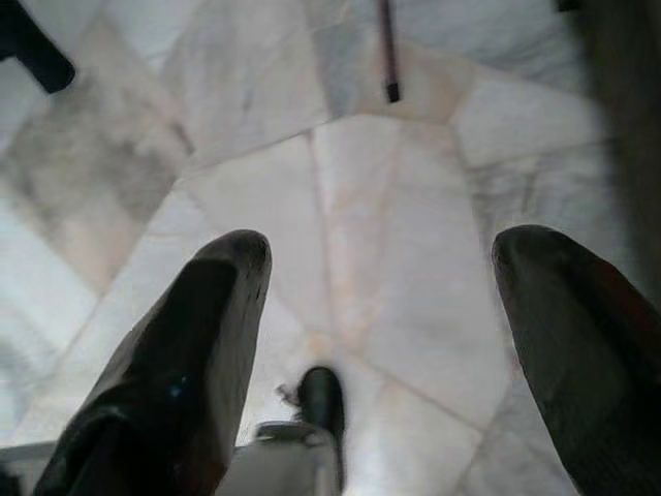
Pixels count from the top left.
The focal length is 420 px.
Can you tell how far the rack leg at (x=388, y=61) is from the camera in cm? Format: JSON
=> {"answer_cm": 65.0}
Estimate the camera's range to the spot at pixel (x=384, y=370). Use cm. Format: JSON
=> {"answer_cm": 64.7}
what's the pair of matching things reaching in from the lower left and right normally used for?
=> gripping and picking things up
Can you tell me whether the spot at pixel (x=90, y=90) or the spot at pixel (x=441, y=336) is closer to the camera? Format: JSON
=> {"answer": "spot at pixel (x=441, y=336)"}
How much distance separates the camera from the spot at pixel (x=44, y=335) in cm? Format: JSON
=> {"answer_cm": 70.1}
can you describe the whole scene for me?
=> the camera is looking down at a pale floor of irregular marble-look pieces in white, grey and pinkish tones. two black gripper fingers reach in from the lower left and right, with a grey object and something like a black shoe between them at the bottom. a thin dark reddish pole and a black rod poke in at the top, and a dark blurry shape runs down the right side.
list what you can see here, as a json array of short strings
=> ["marble-look floor", "two black gripper fingers", "dark reddish pole with a black tip", "black rod-like thing", "black rounded shoe-like thing", "grey object at the bottom", "dark brown blurry edge"]
